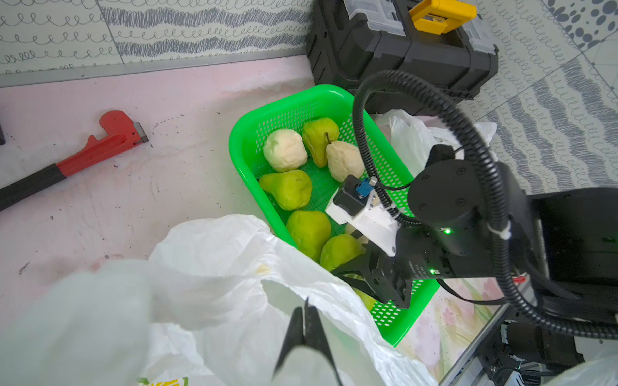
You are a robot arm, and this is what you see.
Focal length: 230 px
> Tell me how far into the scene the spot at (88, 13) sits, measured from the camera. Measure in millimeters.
327 mm
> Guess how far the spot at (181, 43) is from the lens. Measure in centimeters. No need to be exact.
43 cm
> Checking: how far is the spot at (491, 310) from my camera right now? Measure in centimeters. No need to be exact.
52 cm
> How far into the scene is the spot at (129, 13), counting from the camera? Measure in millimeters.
352 mm
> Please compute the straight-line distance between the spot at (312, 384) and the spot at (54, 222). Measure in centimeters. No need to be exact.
42 cm
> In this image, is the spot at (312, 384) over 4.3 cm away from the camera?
yep
